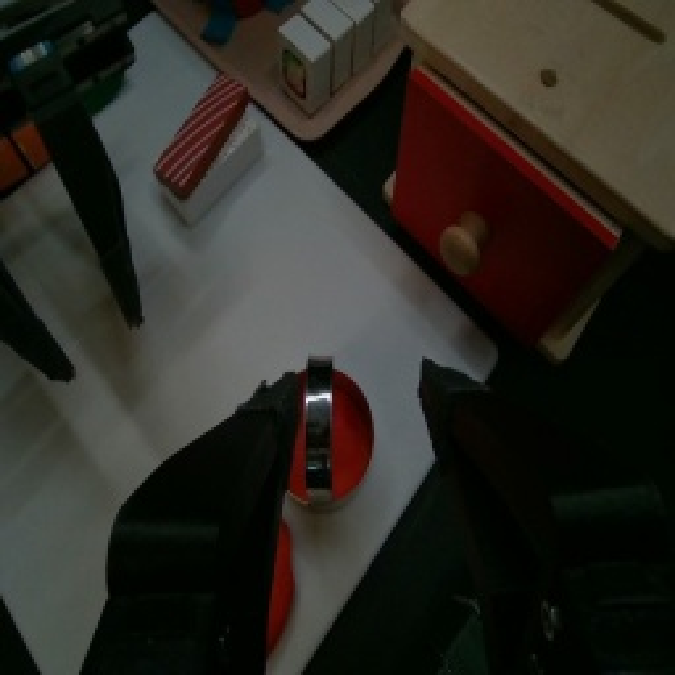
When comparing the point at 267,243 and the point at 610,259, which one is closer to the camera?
the point at 610,259

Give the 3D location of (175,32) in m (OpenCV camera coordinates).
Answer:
(-0.145, -0.200, 0.362)

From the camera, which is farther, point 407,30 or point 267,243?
point 267,243

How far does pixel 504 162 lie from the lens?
7.55 inches

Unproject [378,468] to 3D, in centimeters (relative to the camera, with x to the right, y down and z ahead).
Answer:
(2.2, 5.7, 23.7)

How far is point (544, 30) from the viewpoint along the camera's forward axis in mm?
198

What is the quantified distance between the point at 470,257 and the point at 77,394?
24.4cm

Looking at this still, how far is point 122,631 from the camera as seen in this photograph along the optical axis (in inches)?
2.63

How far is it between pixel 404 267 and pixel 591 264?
4.69 inches

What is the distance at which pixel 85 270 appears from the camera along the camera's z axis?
28.7cm

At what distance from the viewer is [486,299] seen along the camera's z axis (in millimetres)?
254

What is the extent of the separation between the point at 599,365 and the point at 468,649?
0.151 m

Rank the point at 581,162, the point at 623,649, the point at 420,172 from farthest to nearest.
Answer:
the point at 420,172, the point at 581,162, the point at 623,649

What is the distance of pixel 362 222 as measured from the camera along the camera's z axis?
293 millimetres

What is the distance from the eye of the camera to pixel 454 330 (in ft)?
0.866

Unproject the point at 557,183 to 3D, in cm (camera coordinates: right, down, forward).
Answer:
(9.7, -5.1, 18.3)

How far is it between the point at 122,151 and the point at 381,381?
0.797ft

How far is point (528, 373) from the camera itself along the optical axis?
0.254m

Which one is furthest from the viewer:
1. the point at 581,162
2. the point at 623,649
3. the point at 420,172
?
the point at 420,172

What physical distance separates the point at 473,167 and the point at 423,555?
0.154 metres

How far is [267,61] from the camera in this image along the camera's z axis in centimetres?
34.4

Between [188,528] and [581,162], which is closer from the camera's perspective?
[188,528]

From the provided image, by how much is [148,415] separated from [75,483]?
0.049 meters
